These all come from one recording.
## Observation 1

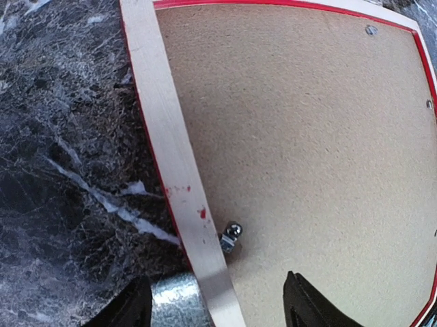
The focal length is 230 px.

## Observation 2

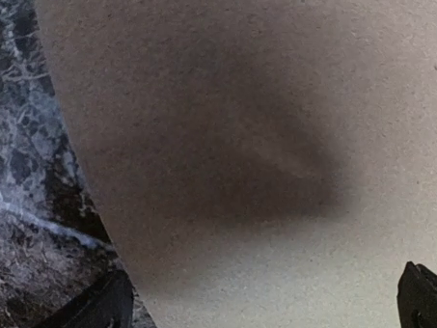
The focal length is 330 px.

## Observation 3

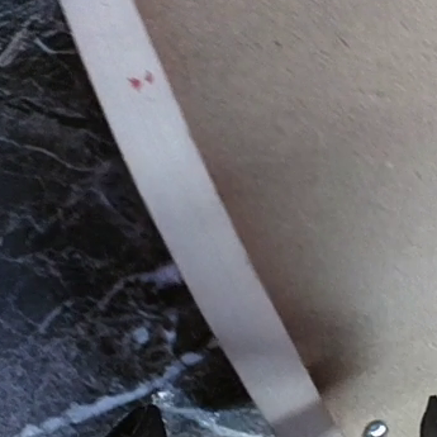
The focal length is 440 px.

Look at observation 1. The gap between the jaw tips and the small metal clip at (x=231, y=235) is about 3 cm.
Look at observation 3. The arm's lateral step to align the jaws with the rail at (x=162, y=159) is 3 cm left.
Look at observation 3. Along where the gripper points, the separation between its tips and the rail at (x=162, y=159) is 2 cm.
